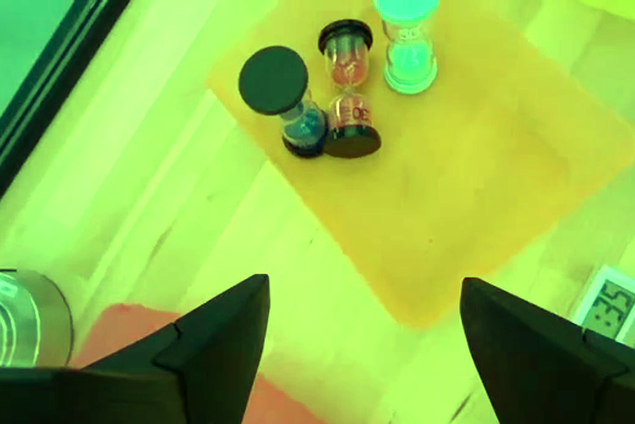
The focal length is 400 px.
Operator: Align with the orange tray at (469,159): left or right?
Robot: right
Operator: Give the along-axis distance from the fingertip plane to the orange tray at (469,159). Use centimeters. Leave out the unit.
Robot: 22.1
